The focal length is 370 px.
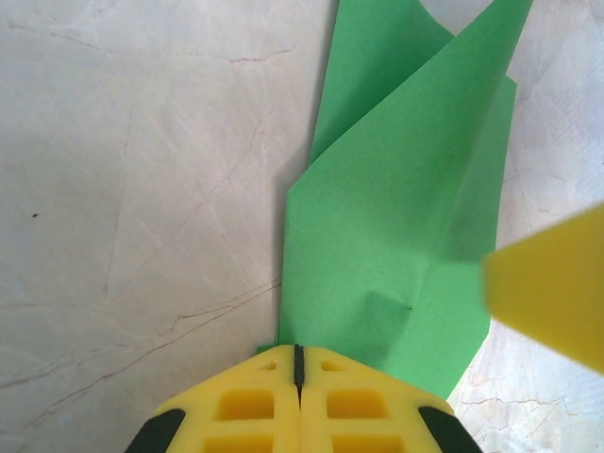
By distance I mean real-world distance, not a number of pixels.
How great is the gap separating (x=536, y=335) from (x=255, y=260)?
0.200ft

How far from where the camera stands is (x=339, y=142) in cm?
9.5

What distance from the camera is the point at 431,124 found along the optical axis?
0.106 metres

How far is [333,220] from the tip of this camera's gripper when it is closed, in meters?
0.038

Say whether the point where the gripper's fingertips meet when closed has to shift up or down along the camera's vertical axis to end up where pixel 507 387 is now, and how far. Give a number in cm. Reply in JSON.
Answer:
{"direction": "down", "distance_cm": 3.7}

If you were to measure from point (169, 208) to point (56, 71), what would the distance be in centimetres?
3.0

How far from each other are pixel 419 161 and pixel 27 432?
0.355 feet

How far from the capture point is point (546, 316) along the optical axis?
0.071 metres

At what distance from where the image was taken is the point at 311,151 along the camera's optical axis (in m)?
0.094

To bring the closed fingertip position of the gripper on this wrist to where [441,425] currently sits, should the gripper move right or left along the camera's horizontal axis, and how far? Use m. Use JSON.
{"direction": "right", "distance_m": 0.022}

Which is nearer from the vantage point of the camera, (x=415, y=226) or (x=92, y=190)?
(x=92, y=190)

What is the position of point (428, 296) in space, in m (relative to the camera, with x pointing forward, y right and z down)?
(0.124, 0.044, 0.023)

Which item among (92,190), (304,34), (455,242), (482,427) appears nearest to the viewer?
(92,190)

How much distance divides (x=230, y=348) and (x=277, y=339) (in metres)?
0.013

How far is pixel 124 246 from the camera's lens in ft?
0.235

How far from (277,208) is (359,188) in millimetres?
23

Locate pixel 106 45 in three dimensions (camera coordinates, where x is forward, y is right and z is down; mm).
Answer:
(67, -35, -33)

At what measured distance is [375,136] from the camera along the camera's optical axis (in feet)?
0.324

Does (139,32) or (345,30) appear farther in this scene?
(345,30)

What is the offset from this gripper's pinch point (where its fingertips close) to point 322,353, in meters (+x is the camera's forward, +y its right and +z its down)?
(-0.009, 0.005, -0.007)

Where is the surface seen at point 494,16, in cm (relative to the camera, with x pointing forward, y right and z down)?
(11.7, 6.3, -6.7)

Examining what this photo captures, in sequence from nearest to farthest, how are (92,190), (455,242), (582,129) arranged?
(92,190)
(455,242)
(582,129)

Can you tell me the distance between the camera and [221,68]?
80 millimetres

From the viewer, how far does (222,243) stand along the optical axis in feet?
0.273

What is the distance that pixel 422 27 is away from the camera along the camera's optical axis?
4.38 inches

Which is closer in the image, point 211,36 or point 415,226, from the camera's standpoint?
point 211,36

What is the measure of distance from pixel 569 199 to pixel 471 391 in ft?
0.371
